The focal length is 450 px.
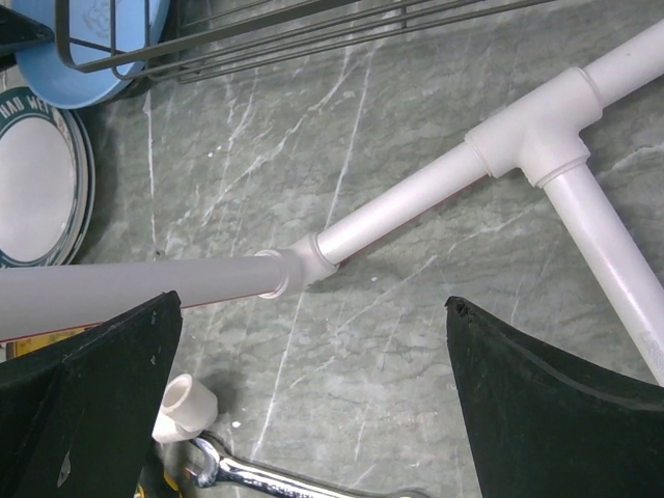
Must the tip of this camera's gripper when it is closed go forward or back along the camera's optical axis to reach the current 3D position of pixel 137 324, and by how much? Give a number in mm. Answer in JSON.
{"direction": "back", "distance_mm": 34}

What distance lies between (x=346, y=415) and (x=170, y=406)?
13.2 centimetres

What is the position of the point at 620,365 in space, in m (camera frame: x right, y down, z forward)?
(0.166, 0.067, 0.258)

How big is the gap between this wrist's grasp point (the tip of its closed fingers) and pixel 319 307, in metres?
0.192

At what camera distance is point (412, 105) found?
0.311 m

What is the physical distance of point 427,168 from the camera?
0.920 feet

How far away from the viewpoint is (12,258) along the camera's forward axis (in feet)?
1.506

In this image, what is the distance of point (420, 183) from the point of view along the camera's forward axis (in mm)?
281

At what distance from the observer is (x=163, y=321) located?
0.132 m

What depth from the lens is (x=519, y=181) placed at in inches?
11.10

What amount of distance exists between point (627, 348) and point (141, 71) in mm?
401

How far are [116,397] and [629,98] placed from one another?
29.6 cm

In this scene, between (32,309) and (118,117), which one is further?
(118,117)

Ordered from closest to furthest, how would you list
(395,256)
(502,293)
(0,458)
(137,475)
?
(0,458), (137,475), (502,293), (395,256)

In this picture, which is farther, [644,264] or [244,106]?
[244,106]

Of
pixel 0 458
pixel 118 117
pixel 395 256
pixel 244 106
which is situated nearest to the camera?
pixel 0 458

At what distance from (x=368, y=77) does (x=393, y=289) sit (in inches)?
6.06

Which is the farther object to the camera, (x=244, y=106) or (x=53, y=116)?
(x=53, y=116)

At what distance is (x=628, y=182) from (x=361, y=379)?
0.210 metres

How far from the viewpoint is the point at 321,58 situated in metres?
0.341

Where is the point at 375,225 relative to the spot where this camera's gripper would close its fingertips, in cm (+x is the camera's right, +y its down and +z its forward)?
(3.5, -3.3, 14.4)

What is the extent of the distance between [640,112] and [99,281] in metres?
0.294

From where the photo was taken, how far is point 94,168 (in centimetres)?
41.2

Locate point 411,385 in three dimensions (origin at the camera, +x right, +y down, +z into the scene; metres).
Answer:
(0.054, 0.094, 0.310)

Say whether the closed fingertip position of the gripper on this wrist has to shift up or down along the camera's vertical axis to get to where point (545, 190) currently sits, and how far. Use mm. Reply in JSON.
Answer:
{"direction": "up", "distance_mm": 51}

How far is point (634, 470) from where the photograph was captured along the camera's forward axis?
2.29 inches

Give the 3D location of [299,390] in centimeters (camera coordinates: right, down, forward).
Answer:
(-2.5, 10.9, 34.6)
